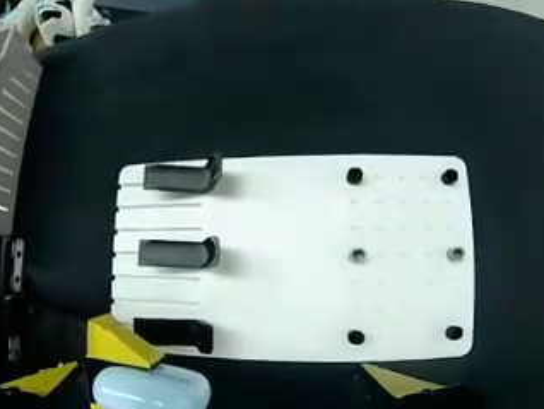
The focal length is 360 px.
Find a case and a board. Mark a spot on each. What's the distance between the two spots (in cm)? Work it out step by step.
Case: pixel (149, 397), depth ≈ 14.6 cm
Board: pixel (298, 255), depth ≈ 26.7 cm
Gap in the image plane ≈ 10.6 cm
Depth gap = 26.7 - 14.6 = 12.1 cm
Total distance = √(gap in the image plane² + depth gap²) = √(10.6² + 12.1²) = 16.1 cm
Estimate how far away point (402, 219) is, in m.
0.251
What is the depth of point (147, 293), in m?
0.293
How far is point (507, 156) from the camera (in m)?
0.239
